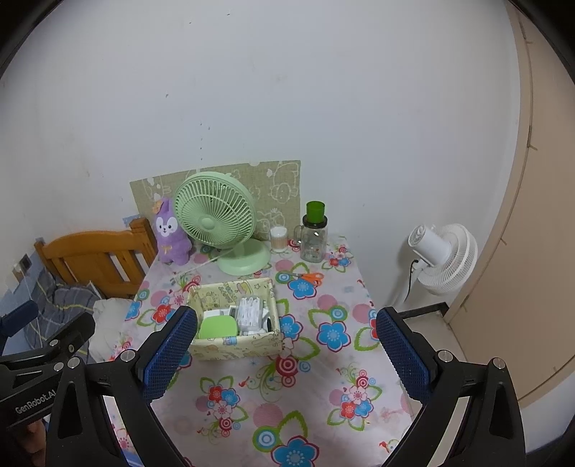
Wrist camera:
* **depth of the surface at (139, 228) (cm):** 68.1
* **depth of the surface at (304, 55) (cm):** 44.4
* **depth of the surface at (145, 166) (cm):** 59.4
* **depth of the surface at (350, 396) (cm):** 35.7
